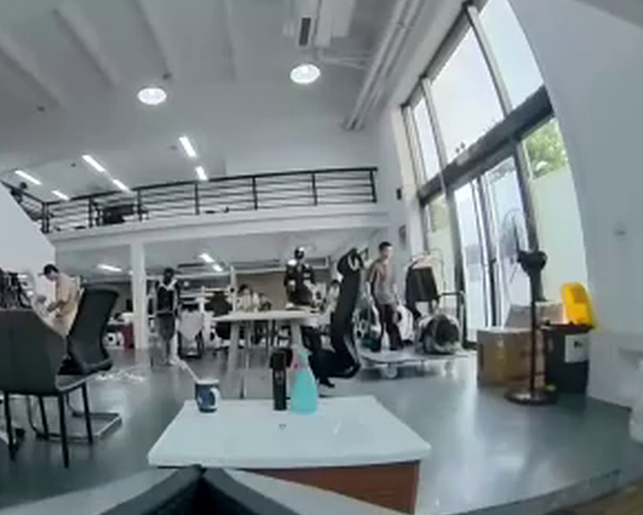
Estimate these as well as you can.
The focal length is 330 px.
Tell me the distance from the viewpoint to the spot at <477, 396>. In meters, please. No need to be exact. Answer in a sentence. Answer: The spot at <477, 396> sits about 2.6 meters away.
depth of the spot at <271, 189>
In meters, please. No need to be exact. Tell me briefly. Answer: Close to 6.9 meters.
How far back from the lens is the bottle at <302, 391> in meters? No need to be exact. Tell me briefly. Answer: Estimated at 0.9 meters.
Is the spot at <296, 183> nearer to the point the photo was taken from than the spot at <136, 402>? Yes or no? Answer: no
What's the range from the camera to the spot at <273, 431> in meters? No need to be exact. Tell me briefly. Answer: About 0.7 meters.
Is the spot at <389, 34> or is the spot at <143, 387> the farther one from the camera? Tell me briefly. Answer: Looks like the spot at <389, 34>.
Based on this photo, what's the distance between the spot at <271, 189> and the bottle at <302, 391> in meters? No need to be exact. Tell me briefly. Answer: roughly 6.3 meters
